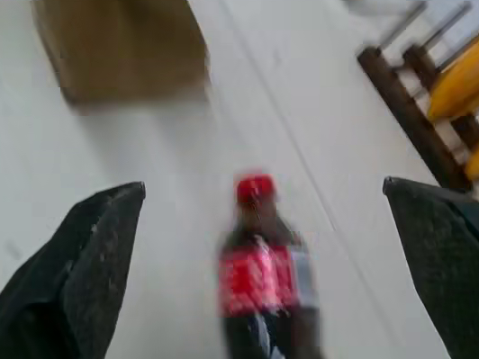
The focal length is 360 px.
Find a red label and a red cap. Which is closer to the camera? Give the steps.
Red label: at (256, 276), depth ≈ 17.5 cm
Red cap: at (256, 186), depth ≈ 21.2 cm
Depths: 17.5 < 21.2
Answer: red label
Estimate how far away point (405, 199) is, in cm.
9.0
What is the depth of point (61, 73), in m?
0.252
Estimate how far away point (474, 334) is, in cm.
6.7
